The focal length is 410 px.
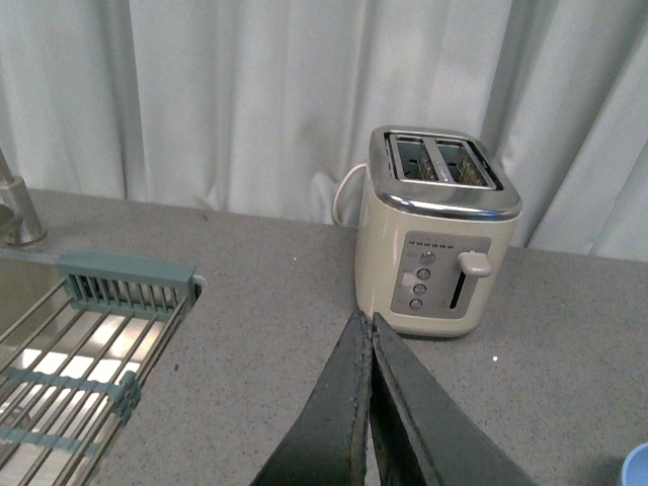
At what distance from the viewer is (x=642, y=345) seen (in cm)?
49.4

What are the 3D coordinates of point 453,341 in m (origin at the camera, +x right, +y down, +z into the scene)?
(0.154, 0.110, 0.479)

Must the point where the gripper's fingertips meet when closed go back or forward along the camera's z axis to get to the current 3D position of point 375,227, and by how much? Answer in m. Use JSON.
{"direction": "forward", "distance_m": 0.319}

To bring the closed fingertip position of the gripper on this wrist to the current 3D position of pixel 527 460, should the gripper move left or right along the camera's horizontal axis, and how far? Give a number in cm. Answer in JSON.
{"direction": "right", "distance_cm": 17.5}

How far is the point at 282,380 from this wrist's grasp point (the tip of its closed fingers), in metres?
0.342

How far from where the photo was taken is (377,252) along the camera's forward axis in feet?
1.396

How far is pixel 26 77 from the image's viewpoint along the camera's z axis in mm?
587

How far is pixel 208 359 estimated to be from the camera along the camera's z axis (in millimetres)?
434

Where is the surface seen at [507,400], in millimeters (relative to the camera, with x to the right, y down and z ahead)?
(191, 157, 416)

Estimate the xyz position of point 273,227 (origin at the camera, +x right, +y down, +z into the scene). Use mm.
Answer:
(-82, -35, 664)

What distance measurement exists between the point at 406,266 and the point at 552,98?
0.327 m

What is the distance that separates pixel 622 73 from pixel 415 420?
2.049 feet

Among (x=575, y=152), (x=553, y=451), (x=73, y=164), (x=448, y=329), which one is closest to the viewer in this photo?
(x=553, y=451)

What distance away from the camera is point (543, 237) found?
648mm

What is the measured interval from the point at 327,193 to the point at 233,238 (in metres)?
0.167

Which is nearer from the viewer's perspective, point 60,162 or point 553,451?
point 553,451

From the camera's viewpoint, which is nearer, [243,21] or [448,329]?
[448,329]

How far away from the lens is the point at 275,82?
1.875ft

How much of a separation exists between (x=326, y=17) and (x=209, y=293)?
1.277 ft

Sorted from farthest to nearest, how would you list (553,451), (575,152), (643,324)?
(575,152) > (643,324) > (553,451)

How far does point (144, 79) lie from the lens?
0.566 meters

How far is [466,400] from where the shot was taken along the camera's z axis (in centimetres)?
41.3

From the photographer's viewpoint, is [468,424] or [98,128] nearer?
[468,424]

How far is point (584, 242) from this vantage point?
25.17 inches

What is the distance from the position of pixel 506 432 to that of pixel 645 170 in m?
0.448

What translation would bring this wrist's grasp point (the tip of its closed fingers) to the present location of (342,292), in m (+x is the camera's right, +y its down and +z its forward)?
(0.015, 0.039, 0.437)

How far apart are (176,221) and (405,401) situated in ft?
2.117
